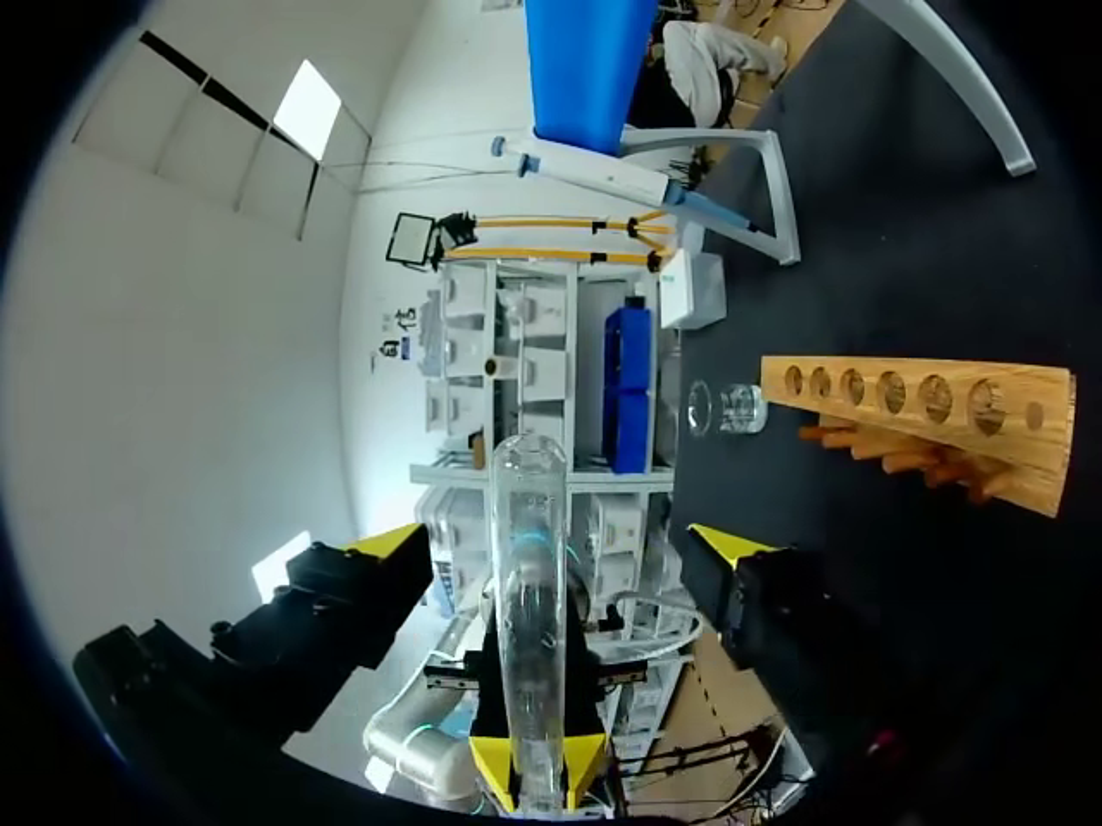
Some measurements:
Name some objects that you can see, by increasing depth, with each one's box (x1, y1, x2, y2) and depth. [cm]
small glass beaker: [720, 384, 768, 434], 37.4 cm
white box: [659, 250, 727, 330], 47.7 cm
blue plastic bin: [604, 306, 653, 392], 175.0 cm
white plastic bin: [522, 348, 566, 403], 177.1 cm
white plastic bin: [499, 286, 566, 341], 178.8 cm
white plastic bin: [441, 265, 486, 317], 179.6 cm
blue plastic bin: [603, 389, 649, 473], 180.3 cm
white storage shelf: [410, 262, 690, 759], 181.1 cm
white plastic bin: [594, 494, 642, 554], 182.2 cm
white plastic bin: [594, 554, 635, 606], 186.2 cm
white plastic bin: [444, 327, 486, 377], 187.3 cm
white plastic bin: [520, 408, 565, 447], 191.0 cm
white plastic bin: [425, 380, 484, 435], 194.1 cm

